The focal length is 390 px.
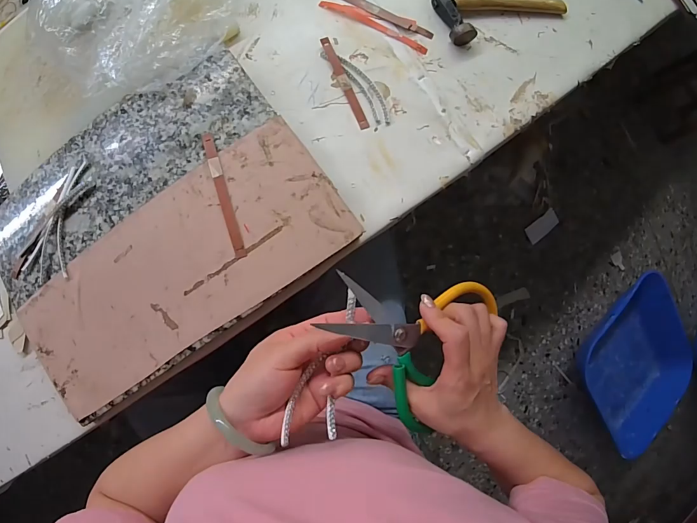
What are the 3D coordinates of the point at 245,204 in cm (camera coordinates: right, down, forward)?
(-9.9, -5.4, 36.6)

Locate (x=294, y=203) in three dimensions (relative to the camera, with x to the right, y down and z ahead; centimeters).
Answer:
(-5.2, -5.6, 37.4)

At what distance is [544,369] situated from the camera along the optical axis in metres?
1.194

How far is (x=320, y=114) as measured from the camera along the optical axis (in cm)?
41.0

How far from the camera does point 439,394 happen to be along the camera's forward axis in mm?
304

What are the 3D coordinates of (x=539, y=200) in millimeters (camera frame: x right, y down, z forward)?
(648, -198, 1207)

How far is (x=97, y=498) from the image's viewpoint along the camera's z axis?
263 millimetres

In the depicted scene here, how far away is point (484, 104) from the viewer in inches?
17.10

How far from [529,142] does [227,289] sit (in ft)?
3.234

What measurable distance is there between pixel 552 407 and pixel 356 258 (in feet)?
3.796

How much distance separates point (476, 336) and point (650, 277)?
133.8 cm

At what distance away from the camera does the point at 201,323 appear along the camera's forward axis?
14.05 inches

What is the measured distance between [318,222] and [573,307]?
120.0 centimetres

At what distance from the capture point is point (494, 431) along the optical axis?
1.022ft

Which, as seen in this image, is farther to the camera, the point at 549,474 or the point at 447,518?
the point at 549,474

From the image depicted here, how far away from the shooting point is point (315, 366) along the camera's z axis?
0.991 ft

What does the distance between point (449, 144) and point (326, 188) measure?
0.514ft

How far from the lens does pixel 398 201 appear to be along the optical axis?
413mm

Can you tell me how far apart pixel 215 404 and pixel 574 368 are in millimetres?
1354
